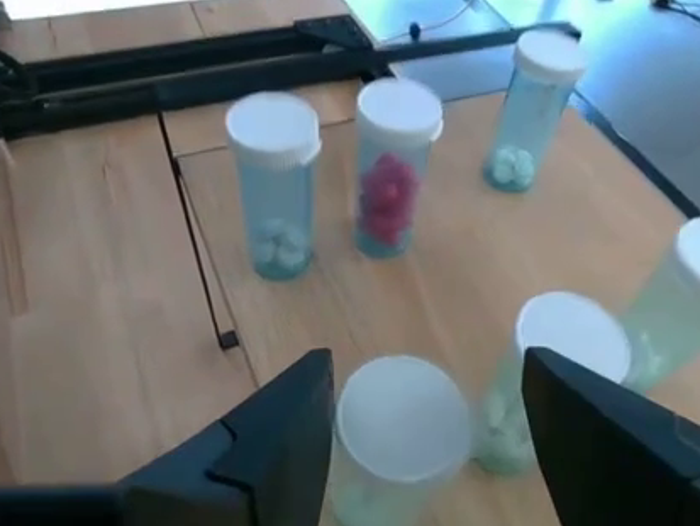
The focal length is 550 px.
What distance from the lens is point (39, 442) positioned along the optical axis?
305 mm

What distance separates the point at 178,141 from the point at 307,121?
0.34 m

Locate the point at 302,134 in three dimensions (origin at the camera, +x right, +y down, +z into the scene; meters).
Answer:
(-0.013, -0.036, 0.158)

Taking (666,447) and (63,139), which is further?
(63,139)

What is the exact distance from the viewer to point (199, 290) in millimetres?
374

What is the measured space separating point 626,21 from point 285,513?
9.525 ft

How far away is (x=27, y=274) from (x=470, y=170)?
300 millimetres

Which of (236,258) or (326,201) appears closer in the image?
(236,258)

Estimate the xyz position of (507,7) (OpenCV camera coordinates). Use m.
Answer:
(0.709, -1.143, 2.436)

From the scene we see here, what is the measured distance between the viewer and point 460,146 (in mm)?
253

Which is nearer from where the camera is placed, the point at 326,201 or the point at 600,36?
the point at 326,201

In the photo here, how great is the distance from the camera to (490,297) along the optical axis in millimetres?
200

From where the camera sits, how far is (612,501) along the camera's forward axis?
0.231ft

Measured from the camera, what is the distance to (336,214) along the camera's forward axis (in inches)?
8.81

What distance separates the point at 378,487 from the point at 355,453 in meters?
0.01

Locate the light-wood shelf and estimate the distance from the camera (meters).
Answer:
(443, 290), 0.201 meters

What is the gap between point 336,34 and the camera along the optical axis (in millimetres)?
542

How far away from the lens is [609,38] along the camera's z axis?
7.627 feet
